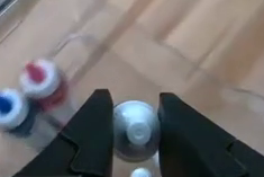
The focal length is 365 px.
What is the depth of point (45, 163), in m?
0.06
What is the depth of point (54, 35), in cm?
42.9
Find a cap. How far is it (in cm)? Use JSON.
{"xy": [134, 118], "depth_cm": 9.7}
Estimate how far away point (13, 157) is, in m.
0.37
